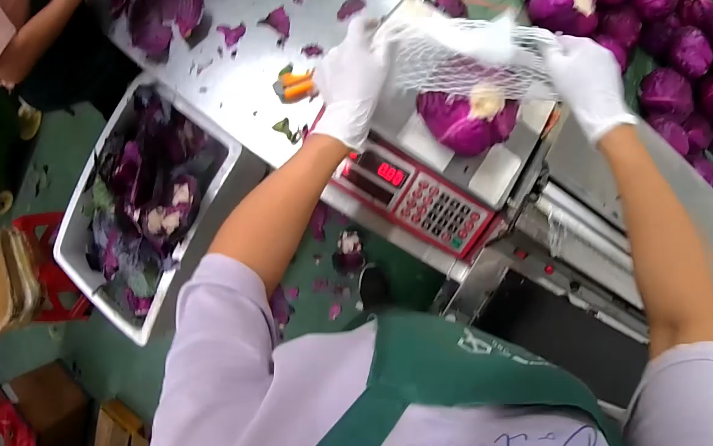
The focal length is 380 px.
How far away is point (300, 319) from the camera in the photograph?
140.4 cm

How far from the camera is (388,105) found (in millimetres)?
479

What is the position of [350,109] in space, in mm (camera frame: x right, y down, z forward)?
(-9, -115, 375)

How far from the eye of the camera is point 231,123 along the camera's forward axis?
0.590m

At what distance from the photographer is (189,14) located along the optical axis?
1.940 ft

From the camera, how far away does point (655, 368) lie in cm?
22.7

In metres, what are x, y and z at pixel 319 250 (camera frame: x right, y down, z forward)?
(-0.137, 0.098, 1.360)

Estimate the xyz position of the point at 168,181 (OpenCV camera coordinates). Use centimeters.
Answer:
(-44.6, -8.4, 80.0)

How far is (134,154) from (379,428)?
79.4 centimetres

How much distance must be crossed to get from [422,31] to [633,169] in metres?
0.256

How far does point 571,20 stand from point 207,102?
2.094 feet

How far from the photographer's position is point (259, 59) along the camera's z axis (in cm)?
59.8

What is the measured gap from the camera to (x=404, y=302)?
4.534 ft

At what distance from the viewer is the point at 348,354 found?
0.929ft

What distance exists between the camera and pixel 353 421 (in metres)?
0.228

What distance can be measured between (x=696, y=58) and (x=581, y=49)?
416 mm

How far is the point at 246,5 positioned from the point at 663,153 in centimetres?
76.0
